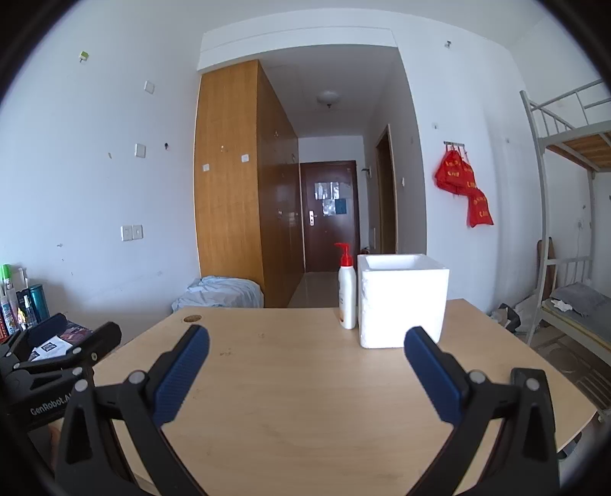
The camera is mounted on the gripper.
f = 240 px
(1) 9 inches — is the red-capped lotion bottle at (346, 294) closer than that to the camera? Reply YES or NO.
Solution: NO
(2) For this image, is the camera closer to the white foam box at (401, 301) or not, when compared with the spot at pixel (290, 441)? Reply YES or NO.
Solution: NO
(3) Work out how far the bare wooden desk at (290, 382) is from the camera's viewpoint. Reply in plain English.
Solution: It's 13.6 inches away.
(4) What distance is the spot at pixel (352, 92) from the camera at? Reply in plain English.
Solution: Maybe 88.6 inches.
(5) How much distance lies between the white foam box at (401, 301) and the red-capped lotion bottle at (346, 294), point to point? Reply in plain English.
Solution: Around 5.5 inches.
